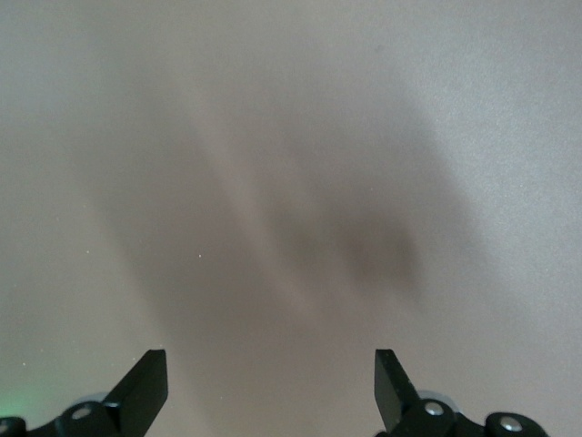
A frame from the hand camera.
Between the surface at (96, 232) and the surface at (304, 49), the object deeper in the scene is the surface at (96, 232).
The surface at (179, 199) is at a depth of 27 centimetres.
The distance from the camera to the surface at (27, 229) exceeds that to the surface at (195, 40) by 9 centimetres.
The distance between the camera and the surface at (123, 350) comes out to 31 centimetres.
